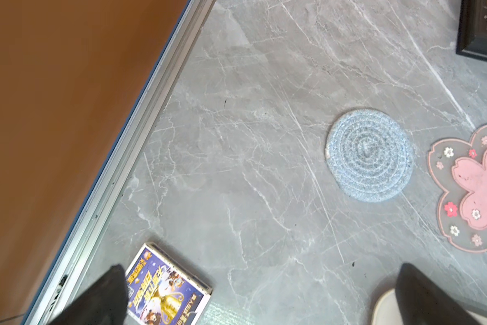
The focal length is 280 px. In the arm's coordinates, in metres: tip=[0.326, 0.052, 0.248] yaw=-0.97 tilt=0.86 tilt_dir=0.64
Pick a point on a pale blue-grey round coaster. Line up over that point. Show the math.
Pale blue-grey round coaster: pixel (369, 147)
Going straight down, the gripper lands at: (270, 257)
Offset right in the picture ≈ 0.124 m
Offset up in the picture ≈ 0.115 m
Picture right, in the arm's axes = (cos(yaw), sin(yaw)) = (cos(-0.97), sin(-0.97)) = (0.565, -0.825)
Picture up, in the arm's axes = (-sin(yaw), cos(yaw)) = (0.825, 0.565)
Move = offset right * picture right + offset up * picture up = 0.124 * (0.565, -0.825) + 0.115 * (0.825, 0.565) = (0.165, -0.037) m
Target = tip + move = (0.326, 0.052) + (0.165, -0.037) = (0.491, 0.015) m
Length of the move = sqrt(0.165^2 + (-0.037)^2) = 0.169 m
Lined up to begin with (within 0.02 m)? 0.169 >= 0.02, so no
